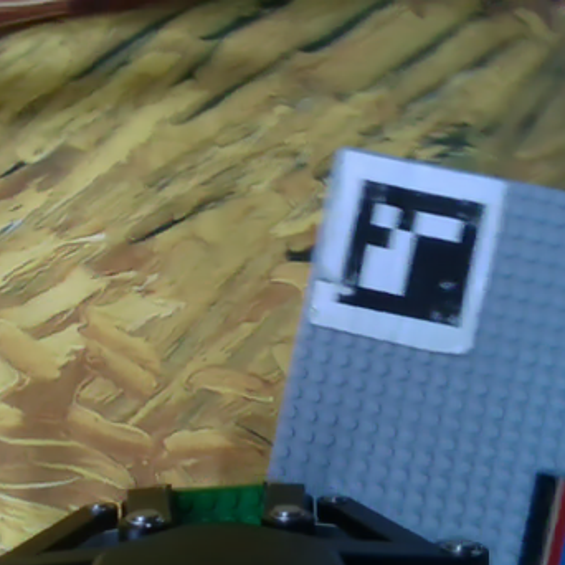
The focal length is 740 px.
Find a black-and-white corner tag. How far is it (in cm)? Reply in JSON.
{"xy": [407, 246], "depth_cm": 29.4}
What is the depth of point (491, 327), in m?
0.294
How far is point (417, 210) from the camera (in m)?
0.294
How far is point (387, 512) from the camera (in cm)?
29.1
